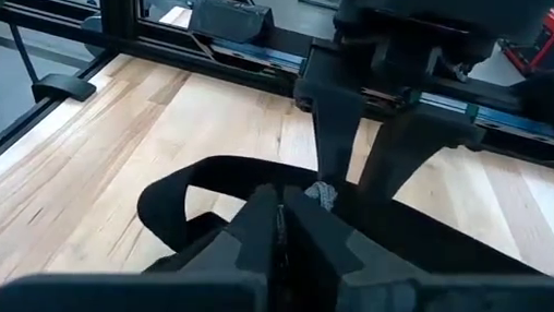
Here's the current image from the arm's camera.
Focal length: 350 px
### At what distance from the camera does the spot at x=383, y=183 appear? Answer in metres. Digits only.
0.161

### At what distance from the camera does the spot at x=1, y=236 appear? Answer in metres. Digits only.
0.229

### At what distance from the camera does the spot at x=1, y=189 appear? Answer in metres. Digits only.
0.257

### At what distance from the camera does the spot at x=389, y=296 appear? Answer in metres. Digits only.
0.045

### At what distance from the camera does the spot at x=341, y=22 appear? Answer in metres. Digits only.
0.152

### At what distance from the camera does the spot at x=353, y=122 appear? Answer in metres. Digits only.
0.159

